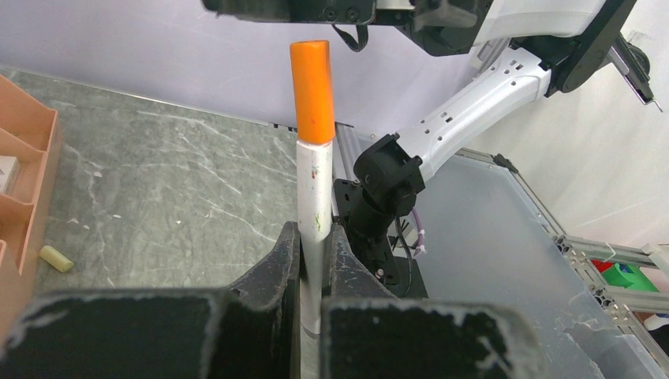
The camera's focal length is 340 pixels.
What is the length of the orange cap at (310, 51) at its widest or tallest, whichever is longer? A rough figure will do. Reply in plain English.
The overall length of the orange cap at (310, 51) works out to 0.03 m.
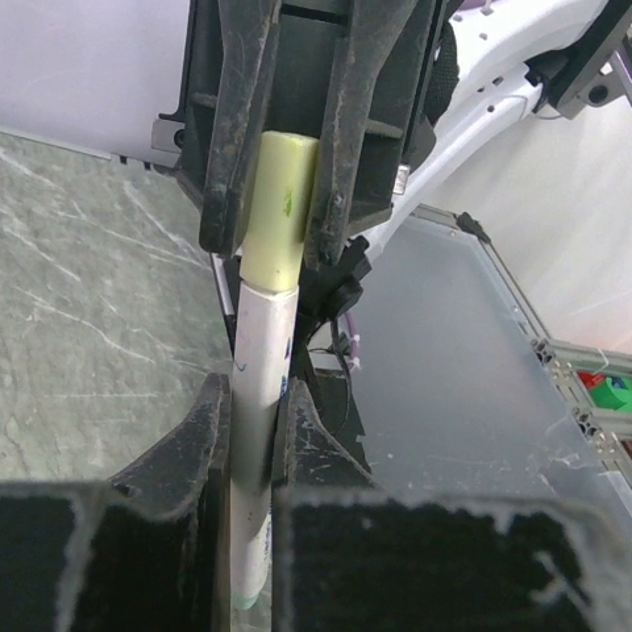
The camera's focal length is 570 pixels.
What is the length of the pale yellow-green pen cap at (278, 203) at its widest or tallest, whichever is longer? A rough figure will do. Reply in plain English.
The overall length of the pale yellow-green pen cap at (278, 203) works out to 0.03 m.
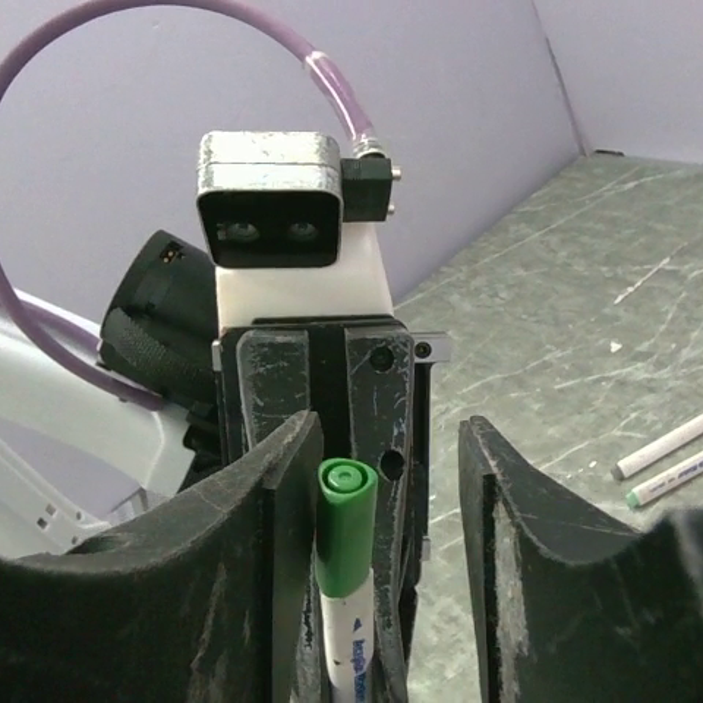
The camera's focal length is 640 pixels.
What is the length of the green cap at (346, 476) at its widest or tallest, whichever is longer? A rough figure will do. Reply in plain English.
The overall length of the green cap at (346, 476) works out to 0.03 m.
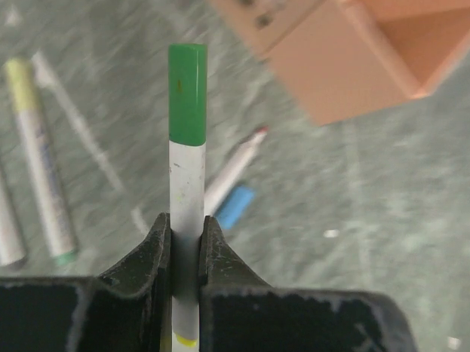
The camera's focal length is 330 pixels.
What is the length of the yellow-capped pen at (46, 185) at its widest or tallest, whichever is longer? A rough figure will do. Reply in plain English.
The overall length of the yellow-capped pen at (46, 185) works out to 0.12 m.
